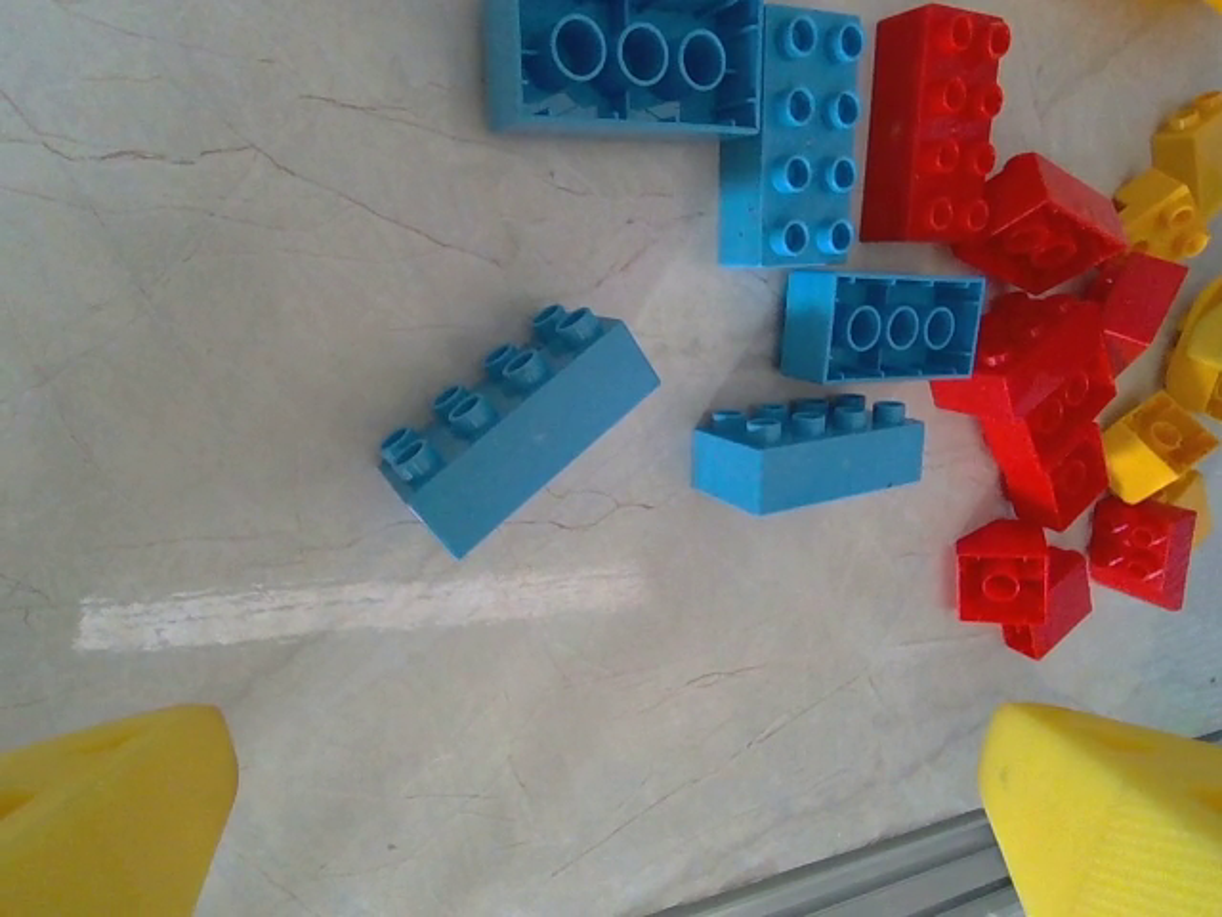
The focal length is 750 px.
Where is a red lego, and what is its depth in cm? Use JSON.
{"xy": [936, 106], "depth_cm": 21.0}
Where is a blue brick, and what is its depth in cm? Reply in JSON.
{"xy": [503, 434], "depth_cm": 16.4}
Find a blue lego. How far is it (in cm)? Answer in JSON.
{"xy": [596, 67], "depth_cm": 16.3}
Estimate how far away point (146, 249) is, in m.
0.152
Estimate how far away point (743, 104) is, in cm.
18.3
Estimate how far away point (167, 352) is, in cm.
15.8
